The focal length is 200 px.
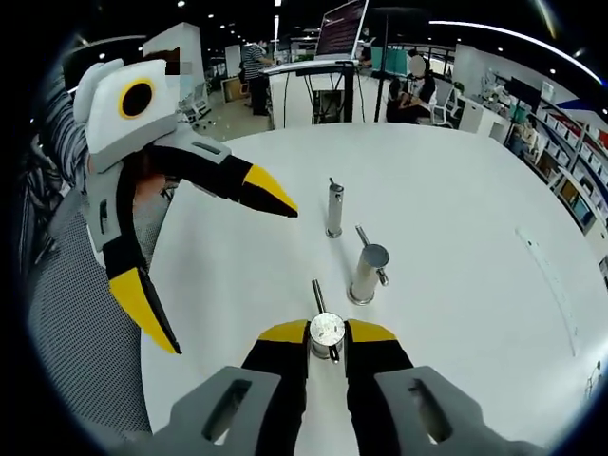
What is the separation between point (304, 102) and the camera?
161.2 cm

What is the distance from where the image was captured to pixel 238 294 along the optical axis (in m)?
0.18

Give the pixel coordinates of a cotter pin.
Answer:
(318, 294)

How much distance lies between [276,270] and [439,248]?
186 mm

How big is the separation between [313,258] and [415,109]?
89.33 inches

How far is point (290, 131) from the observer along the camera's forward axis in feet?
1.43

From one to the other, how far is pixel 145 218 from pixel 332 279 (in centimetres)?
29.8

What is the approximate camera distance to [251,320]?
0.526 ft

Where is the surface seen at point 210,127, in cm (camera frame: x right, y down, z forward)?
(-180.5, -179.3, 276.5)

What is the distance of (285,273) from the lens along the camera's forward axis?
193 millimetres

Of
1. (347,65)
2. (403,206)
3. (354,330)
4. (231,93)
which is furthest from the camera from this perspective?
(231,93)

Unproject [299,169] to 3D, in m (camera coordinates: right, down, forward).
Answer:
(-0.026, -0.102, 0.317)

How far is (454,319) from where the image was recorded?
0.15m

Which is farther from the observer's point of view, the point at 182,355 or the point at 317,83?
the point at 317,83

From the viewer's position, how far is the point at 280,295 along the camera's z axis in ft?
0.58

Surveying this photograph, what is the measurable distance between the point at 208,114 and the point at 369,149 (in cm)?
475.6

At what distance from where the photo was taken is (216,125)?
9.144 feet
